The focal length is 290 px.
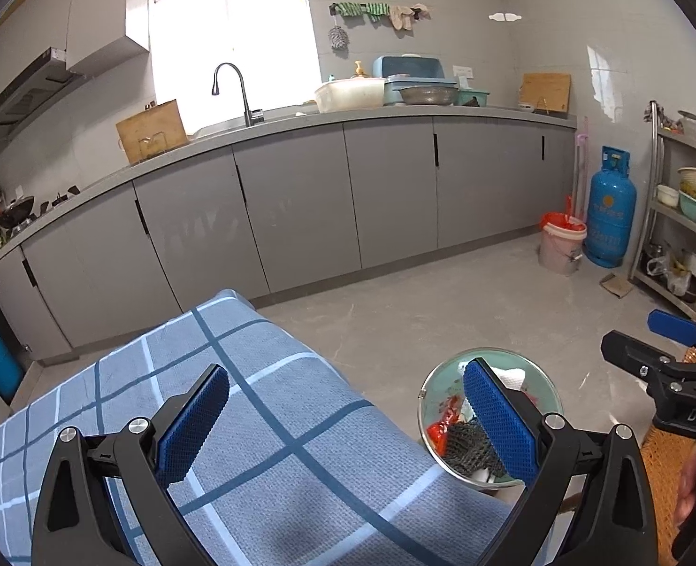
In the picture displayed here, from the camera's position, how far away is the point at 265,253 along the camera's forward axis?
1.16 metres

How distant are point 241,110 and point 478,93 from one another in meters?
1.31

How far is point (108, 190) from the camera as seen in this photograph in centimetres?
80.8

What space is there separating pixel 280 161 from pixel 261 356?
0.86m

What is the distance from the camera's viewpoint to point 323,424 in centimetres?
25.1

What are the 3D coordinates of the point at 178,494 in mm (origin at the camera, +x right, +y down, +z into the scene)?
(-158, 199, 182)

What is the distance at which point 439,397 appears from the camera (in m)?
0.43

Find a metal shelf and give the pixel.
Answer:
(683, 220)

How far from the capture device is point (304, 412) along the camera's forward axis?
0.27 meters

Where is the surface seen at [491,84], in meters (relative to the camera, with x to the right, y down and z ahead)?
(1.056, -1.448, 1.566)

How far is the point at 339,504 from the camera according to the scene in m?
0.18

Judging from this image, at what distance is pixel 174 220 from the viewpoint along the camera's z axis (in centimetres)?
96.9

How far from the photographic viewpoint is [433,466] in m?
0.20

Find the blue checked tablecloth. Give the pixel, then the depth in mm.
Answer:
(263, 425), 255 mm

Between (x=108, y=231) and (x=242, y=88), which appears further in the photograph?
(x=242, y=88)

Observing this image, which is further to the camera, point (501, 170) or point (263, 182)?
point (501, 170)

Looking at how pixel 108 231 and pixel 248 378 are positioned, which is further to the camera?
pixel 108 231

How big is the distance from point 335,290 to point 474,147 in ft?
3.18

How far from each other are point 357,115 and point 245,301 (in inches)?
33.91
